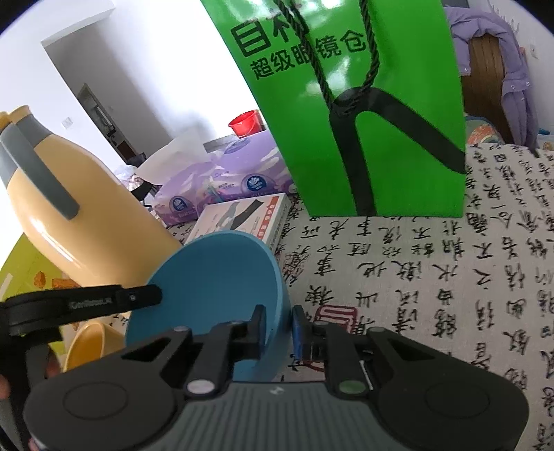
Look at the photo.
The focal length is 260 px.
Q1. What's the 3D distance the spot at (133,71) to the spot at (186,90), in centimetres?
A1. 88.2

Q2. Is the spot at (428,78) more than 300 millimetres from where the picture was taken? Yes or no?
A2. no

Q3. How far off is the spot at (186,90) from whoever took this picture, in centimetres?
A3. 237.8

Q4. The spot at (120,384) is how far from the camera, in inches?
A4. 2.0

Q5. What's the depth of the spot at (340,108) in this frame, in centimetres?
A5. 17.6

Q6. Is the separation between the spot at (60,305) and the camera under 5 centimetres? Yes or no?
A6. no

